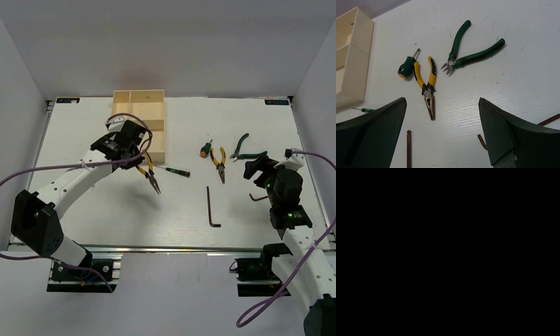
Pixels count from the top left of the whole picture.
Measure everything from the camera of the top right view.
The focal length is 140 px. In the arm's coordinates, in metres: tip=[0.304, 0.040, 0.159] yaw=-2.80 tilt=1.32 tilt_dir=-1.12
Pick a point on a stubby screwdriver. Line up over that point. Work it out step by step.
Stubby screwdriver: at (406, 68)
Going straight down, the gripper lands at: (472, 122)
Gap right in the image ≈ -0.158 m
Gap up in the image ≈ 0.139 m
Image right, in the arm's axes = (cos(yaw), sin(yaw)) = (cos(-2.80), sin(-2.80)) = (-0.942, -0.335)
Image up, in the arm's axes = (-sin(yaw), cos(yaw)) = (0.335, -0.942)
Move = gap right × image right + gap up × image up = -0.158 × (-0.942, -0.335) + 0.139 × (0.335, -0.942) = (0.195, -0.078) m
Target = tip + move = (0.304, 0.040) + (0.195, -0.078) = (0.499, -0.038) m
Distance to move = √(0.195² + (-0.078)²) = 0.210 m
Lined up to begin with (within 0.02 m)? 0.210 ≥ 0.02, so no
